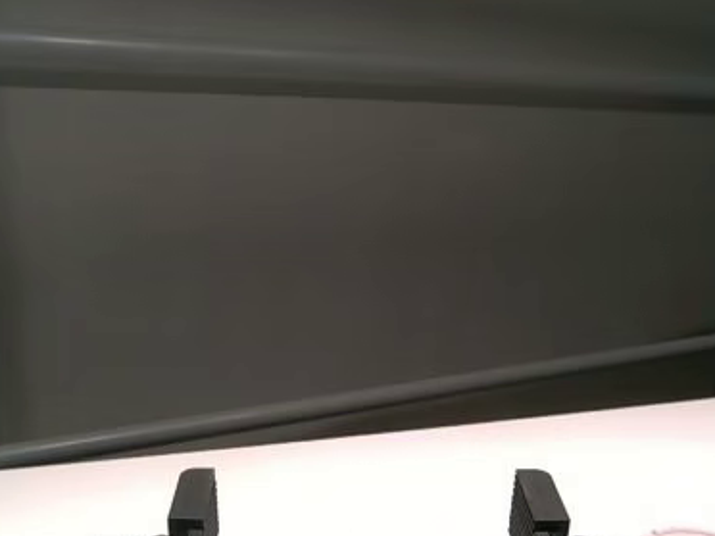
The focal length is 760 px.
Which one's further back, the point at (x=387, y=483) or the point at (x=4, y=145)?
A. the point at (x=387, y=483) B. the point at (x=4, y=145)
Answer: B.
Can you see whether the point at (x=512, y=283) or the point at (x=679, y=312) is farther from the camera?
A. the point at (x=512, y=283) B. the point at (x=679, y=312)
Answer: B.
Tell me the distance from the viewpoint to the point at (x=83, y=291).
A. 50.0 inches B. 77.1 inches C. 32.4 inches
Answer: C.
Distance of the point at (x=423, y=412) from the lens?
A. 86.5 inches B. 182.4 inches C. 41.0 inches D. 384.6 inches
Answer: C.
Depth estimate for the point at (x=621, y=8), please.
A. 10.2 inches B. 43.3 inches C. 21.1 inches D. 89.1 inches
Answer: B.
